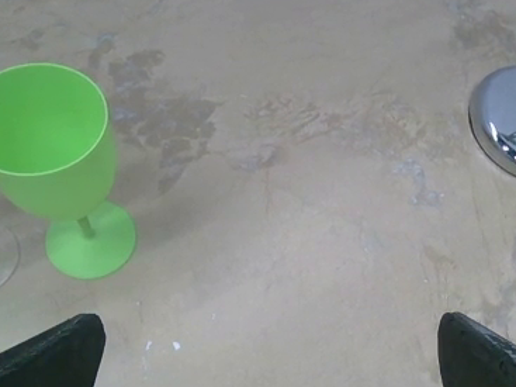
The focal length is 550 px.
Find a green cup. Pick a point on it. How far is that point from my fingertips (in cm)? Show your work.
Where the fingertips would meet: at (269, 326), depth ≈ 14.8 cm
Green cup: at (34, 127), depth ≈ 36.7 cm
Forward = object depth - fingertip depth = 36.7 - 14.8 = 21.9 cm
Right of the fingertips ≈ -17.1 cm
Down from the fingertips ≈ -9.7 cm
Total distance = √(forward² + right² + down²) = √(21.9² + (-17.1)² + (-9.7)²) = 29.4 cm
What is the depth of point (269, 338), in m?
0.45
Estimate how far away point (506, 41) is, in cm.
64.7
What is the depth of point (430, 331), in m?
0.47
